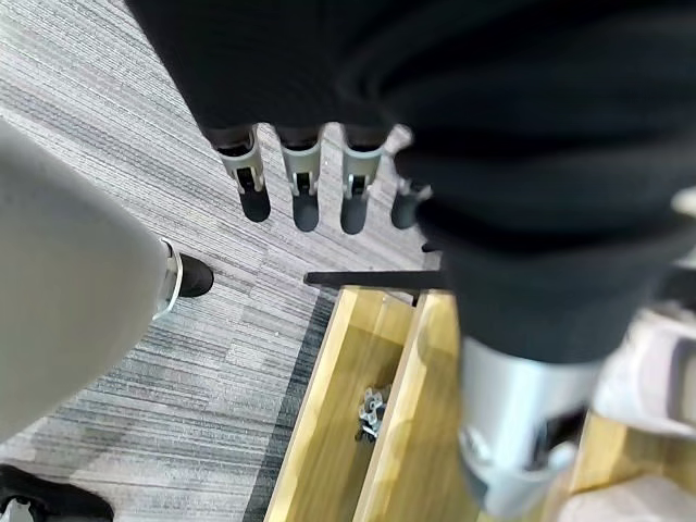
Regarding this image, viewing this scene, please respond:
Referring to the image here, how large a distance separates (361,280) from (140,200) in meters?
0.35

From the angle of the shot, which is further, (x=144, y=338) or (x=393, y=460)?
(x=144, y=338)

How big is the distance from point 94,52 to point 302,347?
0.55 metres

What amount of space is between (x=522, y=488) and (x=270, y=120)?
97mm

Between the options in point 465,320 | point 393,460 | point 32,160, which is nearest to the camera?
point 465,320

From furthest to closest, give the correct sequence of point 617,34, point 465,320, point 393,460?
point 393,460
point 465,320
point 617,34

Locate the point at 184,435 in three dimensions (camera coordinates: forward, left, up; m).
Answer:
(0.551, 0.278, -0.245)

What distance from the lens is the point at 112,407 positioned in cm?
49.8

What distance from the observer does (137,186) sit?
1.660ft

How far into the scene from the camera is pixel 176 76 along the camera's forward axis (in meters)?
0.07

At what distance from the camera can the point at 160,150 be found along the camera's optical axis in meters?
0.52

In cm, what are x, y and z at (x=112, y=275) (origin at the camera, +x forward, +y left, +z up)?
(14.0, 10.0, 0.3)

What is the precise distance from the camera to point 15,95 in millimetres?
431

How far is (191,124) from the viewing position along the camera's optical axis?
1.774 ft

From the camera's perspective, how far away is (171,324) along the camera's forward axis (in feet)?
1.76

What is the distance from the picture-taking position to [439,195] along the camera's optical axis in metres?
0.05

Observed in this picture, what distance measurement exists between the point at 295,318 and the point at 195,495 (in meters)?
0.33

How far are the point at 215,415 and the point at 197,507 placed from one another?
0.15m

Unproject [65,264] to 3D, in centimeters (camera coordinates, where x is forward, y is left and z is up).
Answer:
(11.2, 9.6, 0.6)

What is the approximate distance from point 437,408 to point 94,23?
708 mm

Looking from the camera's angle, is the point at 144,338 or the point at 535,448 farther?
the point at 144,338

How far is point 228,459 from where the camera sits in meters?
0.59
